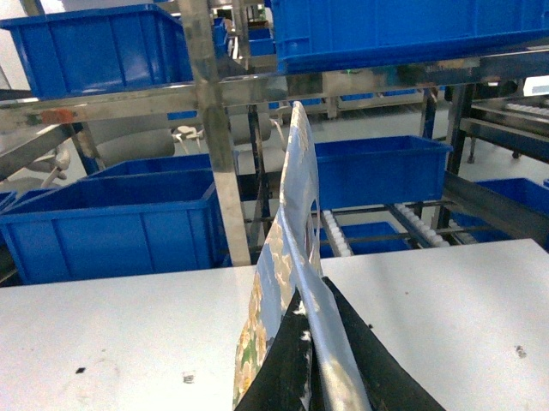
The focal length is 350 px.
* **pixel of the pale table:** x=129, y=334
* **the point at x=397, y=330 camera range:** 20.2 inches.
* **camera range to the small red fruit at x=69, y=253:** Small red fruit not visible.
